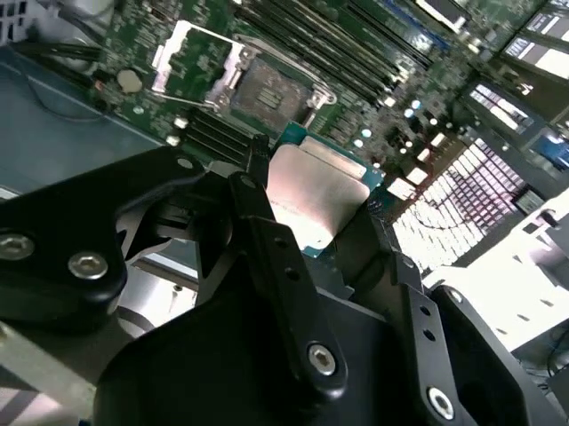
How far is the held cpu near [316, 190] from me, looking through this camera? [cm]
14.3 cm
How far is the spot at pixel [37, 319] from me, looking through this camera? [cm]
5.8 cm
How far is the spot at pixel [86, 401] from me, looking through this camera? [cm]
5.7 cm
How far is the spot at pixel [65, 137] from me, looking through this camera? [cm]
30.8 cm
How far is the spot at pixel [492, 192] from me, looking through this camera? [cm]
25.1 cm
